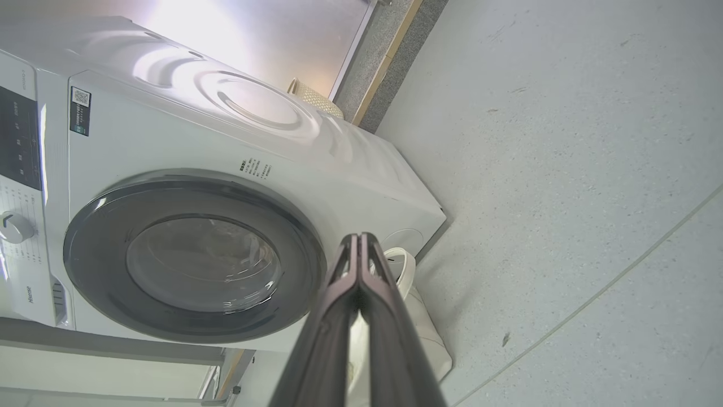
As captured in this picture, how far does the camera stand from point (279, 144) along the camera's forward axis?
0.493 meters

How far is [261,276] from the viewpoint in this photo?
67.6 cm

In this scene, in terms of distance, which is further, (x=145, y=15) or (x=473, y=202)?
(x=145, y=15)

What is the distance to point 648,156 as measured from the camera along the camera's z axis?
1.243ft

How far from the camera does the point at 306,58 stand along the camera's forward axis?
1.277 meters

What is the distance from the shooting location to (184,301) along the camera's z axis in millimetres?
640

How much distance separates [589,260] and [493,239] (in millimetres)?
172

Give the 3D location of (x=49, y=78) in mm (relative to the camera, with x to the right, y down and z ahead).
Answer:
(-400, -162, 337)

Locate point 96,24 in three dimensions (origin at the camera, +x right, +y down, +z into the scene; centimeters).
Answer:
(-51.5, -35.2, 51.6)

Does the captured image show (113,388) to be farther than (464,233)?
Yes

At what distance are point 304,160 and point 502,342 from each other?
0.478 metres

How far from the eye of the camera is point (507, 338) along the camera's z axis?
1.566 feet

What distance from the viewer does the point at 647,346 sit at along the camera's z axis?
32.3cm

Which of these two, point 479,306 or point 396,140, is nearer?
point 479,306

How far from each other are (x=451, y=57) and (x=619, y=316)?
81.3 centimetres

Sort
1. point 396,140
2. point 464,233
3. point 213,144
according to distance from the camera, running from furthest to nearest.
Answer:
point 396,140, point 464,233, point 213,144

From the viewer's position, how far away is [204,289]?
0.668m

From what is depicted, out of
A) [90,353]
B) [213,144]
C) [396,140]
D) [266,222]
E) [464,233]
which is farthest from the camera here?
[90,353]

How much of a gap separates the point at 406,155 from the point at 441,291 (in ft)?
1.550

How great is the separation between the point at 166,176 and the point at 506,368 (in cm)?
63.7

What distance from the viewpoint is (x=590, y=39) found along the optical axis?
50.2 centimetres

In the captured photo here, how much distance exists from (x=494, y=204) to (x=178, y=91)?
0.632 meters

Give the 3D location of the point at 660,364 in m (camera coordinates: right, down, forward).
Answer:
(0.361, 0.193, 0.307)
